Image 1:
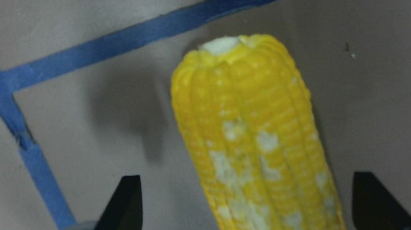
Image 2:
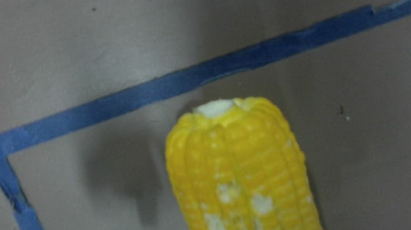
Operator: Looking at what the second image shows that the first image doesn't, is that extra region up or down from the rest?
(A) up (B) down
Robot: A
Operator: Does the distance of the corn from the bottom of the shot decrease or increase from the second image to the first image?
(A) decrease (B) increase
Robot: B
